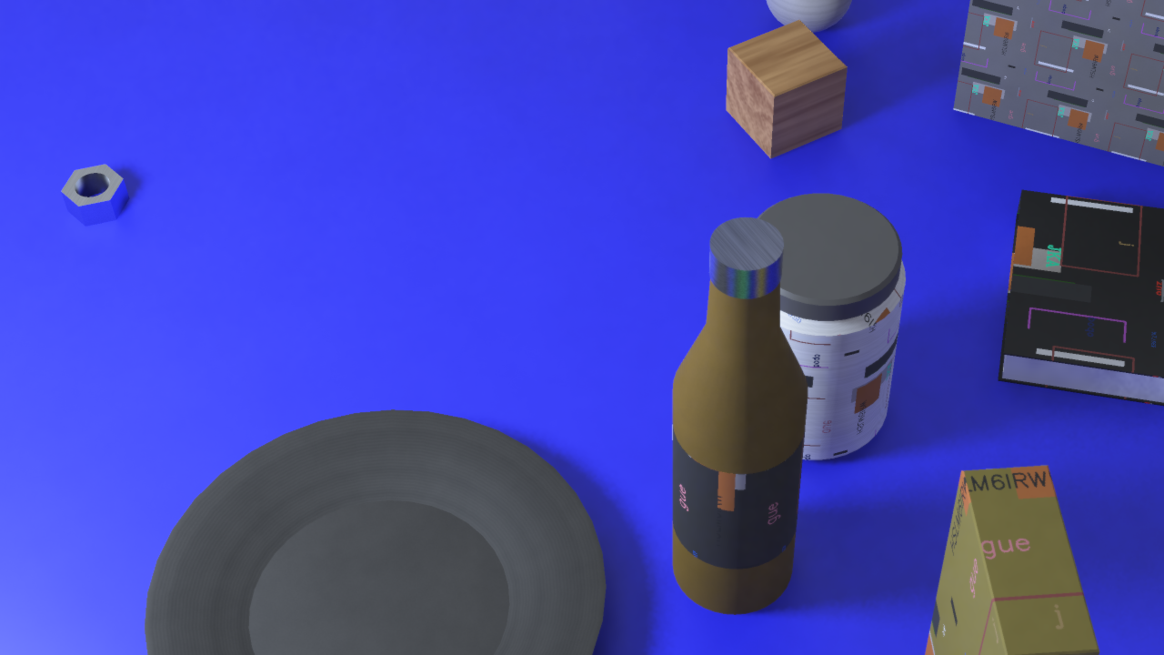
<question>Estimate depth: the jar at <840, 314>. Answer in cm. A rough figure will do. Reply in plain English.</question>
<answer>Depth: 87 centimeters.</answer>
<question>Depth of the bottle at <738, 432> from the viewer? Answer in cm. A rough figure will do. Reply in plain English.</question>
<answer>Looks like 79 centimeters.</answer>
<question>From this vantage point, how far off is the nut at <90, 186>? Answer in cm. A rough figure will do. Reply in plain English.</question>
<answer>Approximately 111 centimeters.</answer>
